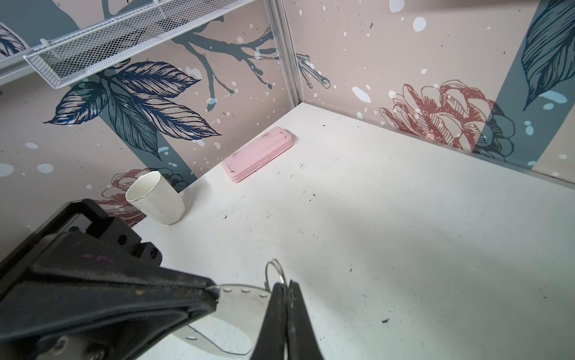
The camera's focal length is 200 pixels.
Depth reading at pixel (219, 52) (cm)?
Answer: about 57.5 centimetres
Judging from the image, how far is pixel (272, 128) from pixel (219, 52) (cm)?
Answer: about 25.3 centimetres
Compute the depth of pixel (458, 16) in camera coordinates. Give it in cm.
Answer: about 34.0 centimetres
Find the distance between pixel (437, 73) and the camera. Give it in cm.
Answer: about 40.8 centimetres
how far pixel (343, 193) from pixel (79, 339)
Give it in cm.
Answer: about 40.1 centimetres
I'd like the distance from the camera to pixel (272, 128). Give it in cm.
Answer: about 68.2 centimetres
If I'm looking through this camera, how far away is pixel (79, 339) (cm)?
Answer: about 9.6 centimetres
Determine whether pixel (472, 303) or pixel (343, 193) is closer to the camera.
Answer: pixel (472, 303)
